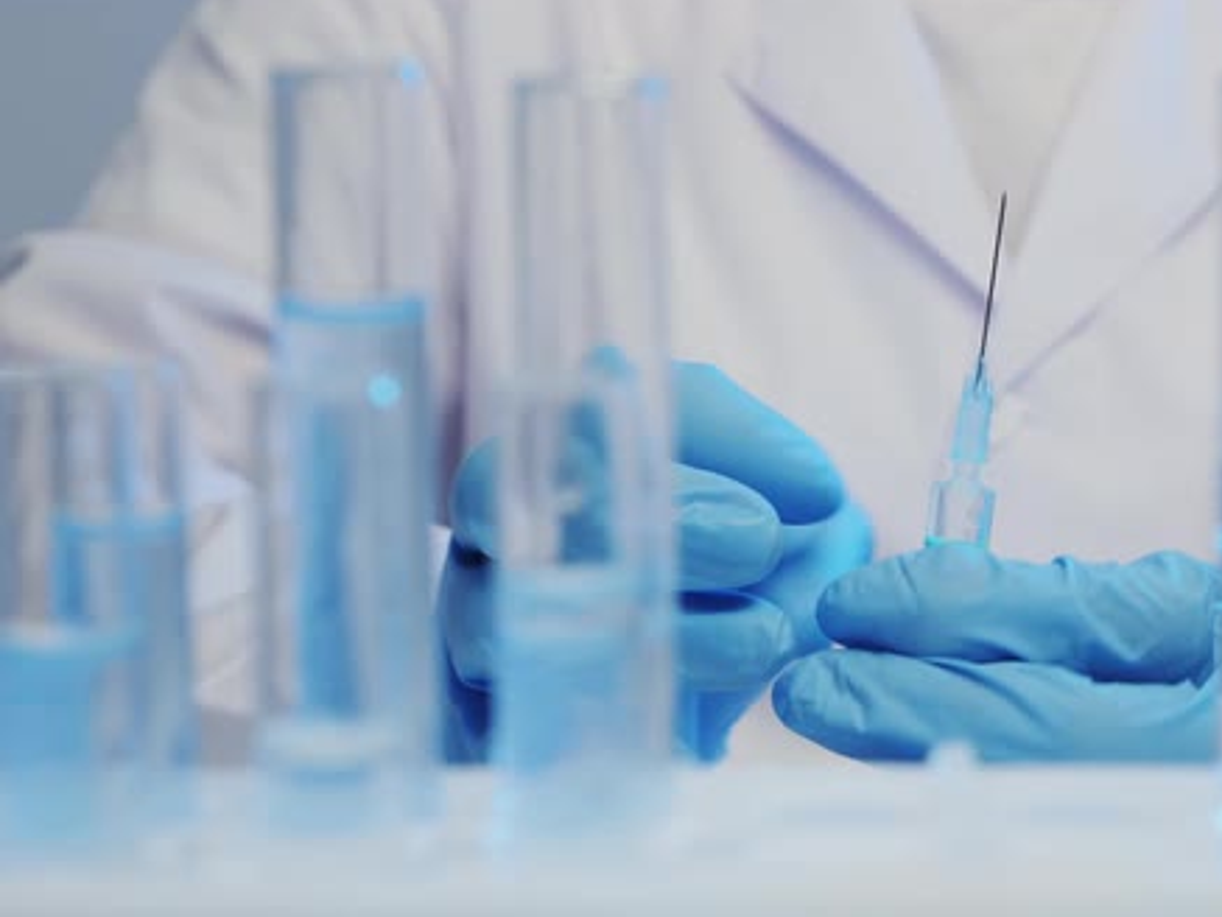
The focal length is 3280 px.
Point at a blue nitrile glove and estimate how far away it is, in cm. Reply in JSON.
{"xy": [1027, 663], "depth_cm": 63.8}
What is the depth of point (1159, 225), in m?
0.845
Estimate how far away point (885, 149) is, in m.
0.848
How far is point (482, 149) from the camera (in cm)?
86.2
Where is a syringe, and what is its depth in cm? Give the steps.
Location: (971, 440)
Edge pixels: (954, 540), (1005, 194)
Size in pixels = sqrt((1005 - 954)**2 + (540 - 194)**2) = 350 px
Actual size ~ 7.7 cm
Distance from the camera = focal length * actual size / size in pixels = 3280 * 7.7 / 350 = 72.2 cm
